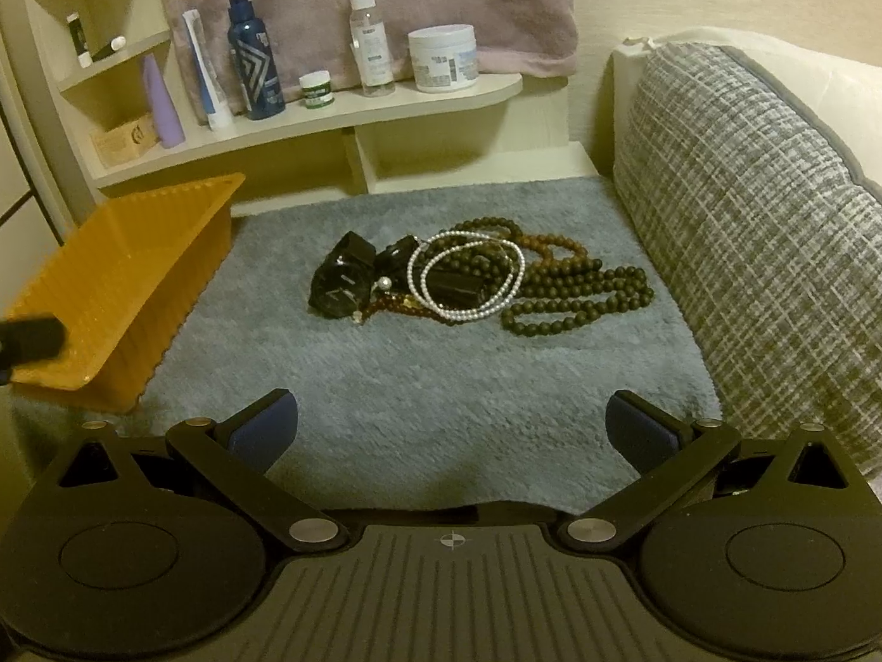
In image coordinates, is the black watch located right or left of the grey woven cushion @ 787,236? left
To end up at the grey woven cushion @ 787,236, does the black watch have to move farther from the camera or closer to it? closer
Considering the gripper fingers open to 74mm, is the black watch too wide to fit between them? No
